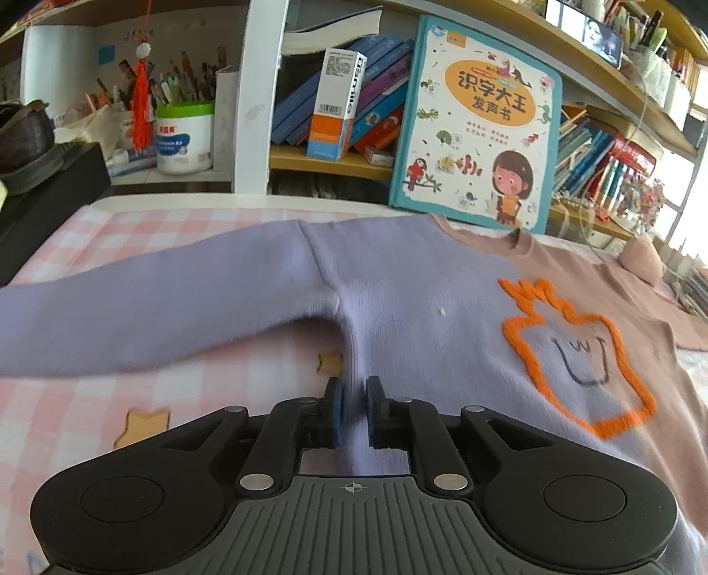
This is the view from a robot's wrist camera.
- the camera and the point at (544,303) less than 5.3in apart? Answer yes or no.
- no
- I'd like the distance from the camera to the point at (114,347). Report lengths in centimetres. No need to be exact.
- approx. 15cm
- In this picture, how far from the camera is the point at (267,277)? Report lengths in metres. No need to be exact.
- approx. 0.22m
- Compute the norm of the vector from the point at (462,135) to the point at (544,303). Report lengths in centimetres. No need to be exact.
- approx. 24cm
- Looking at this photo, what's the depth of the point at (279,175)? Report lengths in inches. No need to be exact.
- approx. 16in
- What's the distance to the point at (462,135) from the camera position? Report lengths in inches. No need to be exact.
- approx. 14in
